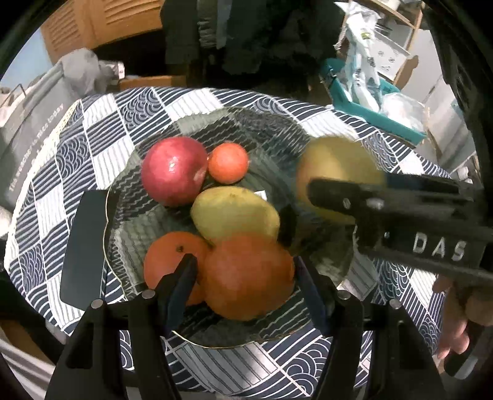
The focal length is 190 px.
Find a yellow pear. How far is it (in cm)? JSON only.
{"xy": [234, 213], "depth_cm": 14.1}
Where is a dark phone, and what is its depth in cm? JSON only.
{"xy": [84, 246], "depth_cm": 16.5}
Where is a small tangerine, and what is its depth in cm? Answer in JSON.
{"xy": [228, 162], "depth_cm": 18.9}
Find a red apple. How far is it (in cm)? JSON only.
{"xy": [173, 171], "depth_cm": 15.7}
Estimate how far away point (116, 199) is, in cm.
19.3
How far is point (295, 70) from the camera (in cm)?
44.8
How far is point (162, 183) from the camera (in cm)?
15.7
